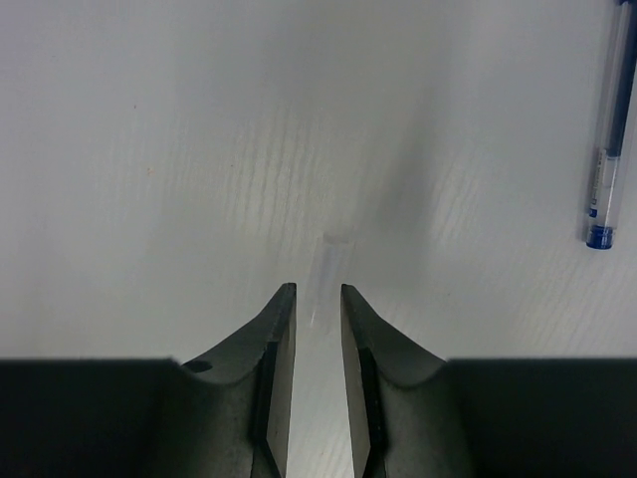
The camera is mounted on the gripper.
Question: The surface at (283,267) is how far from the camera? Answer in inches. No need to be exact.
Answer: 7

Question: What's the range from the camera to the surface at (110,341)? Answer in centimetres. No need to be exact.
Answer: 20

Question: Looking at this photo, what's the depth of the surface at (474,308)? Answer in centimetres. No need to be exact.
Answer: 17

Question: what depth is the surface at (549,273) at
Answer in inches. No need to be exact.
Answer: 6

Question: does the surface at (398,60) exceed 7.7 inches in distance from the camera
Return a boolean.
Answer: False

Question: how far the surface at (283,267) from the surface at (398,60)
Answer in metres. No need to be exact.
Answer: 0.10

